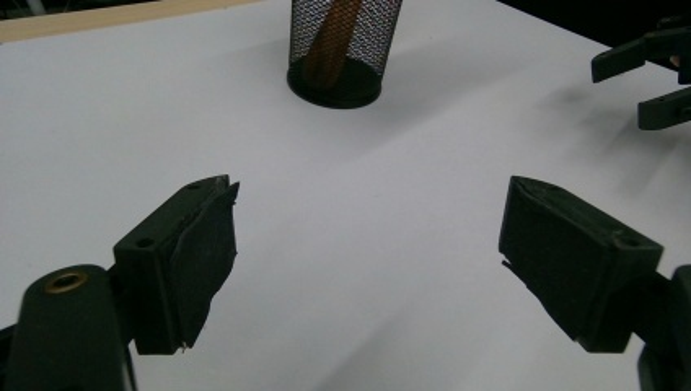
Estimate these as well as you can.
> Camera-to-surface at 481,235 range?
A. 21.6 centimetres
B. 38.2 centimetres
A. 21.6 centimetres
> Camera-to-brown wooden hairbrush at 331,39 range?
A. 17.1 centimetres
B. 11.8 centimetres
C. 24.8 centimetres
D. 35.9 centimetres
C. 24.8 centimetres
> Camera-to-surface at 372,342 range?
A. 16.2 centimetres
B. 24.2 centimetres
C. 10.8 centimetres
A. 16.2 centimetres
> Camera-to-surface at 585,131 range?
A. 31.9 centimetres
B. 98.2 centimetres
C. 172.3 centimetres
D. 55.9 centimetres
A. 31.9 centimetres
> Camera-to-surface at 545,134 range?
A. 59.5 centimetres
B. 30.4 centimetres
B. 30.4 centimetres
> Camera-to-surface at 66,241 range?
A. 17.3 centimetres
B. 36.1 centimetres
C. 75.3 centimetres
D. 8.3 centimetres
A. 17.3 centimetres
